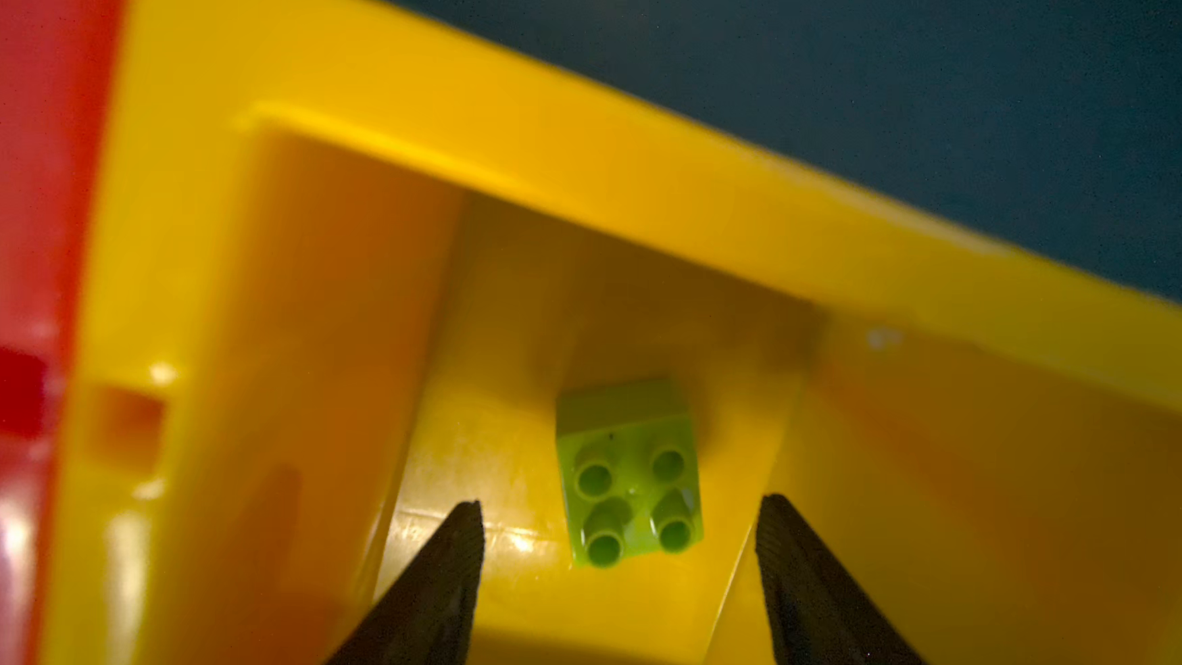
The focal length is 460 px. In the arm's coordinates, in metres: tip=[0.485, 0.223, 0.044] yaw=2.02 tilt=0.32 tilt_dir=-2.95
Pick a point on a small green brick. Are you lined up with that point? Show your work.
Small green brick: at (626, 440)
Spot straight below the gripper: (601, 522)
Offset right in the picture ≈ 0.006 m
Offset up in the picture ≈ 0.015 m
Picture right, in the arm's axes = (cos(yaw), sin(yaw)) = (cos(2.02), sin(2.02)) = (-0.434, 0.901)
Picture up, in the arm's axes = (-sin(yaw), cos(yaw)) = (-0.901, -0.434)
Move = offset right * picture right + offset up * picture up = 0.006 * (-0.434, 0.901) + 0.015 * (-0.901, -0.434) = (-0.016, -0.001) m
Goal = tip + move = (0.485, 0.223) + (-0.016, -0.001) = (0.469, 0.222) m
Length of the move = sqrt((-0.016)^2 + (-0.001)^2) = 0.016 m
Lined up (within 0.02 m)? 0.016 < 0.02, so yes
